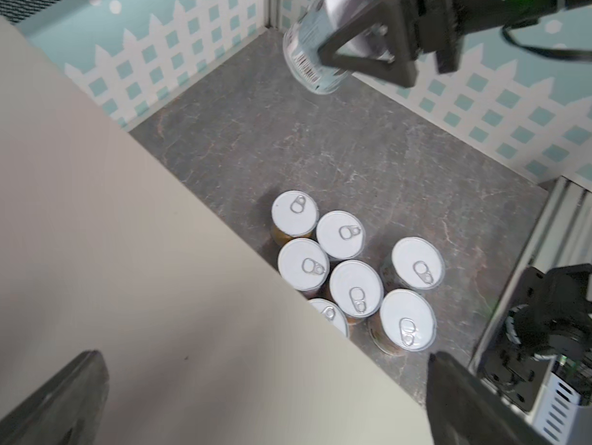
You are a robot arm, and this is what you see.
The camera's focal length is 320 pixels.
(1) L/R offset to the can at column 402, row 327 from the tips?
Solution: 19.3 centimetres right
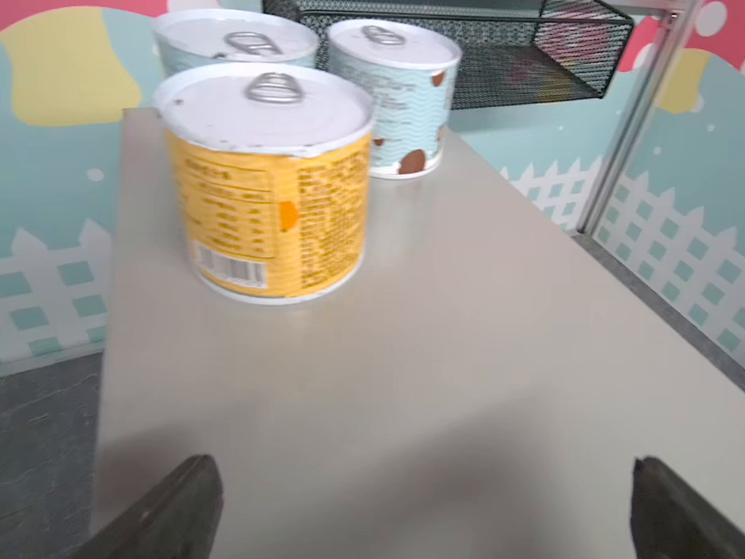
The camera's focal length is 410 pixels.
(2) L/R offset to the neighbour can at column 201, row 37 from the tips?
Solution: 9.9 centimetres left
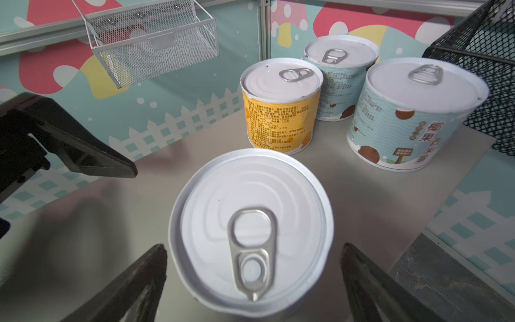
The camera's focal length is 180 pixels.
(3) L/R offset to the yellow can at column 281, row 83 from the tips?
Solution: 2.8 centimetres right
